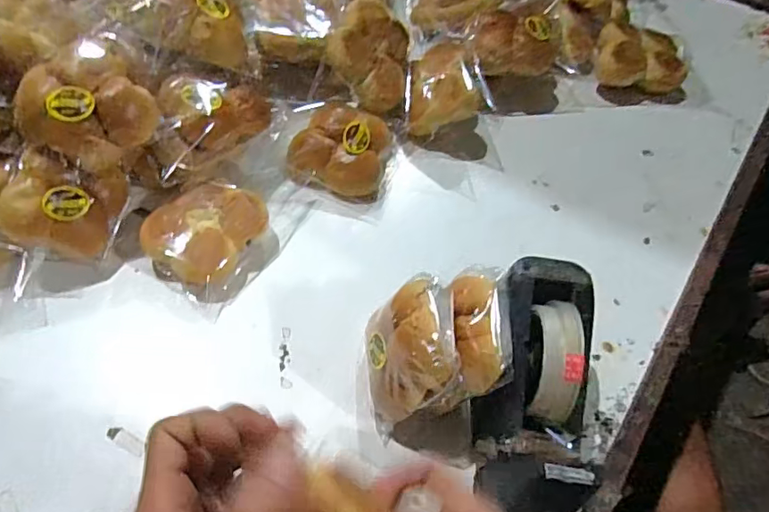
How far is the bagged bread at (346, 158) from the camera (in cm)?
60.3
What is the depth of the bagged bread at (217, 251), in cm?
53.7
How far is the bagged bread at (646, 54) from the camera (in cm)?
70.0
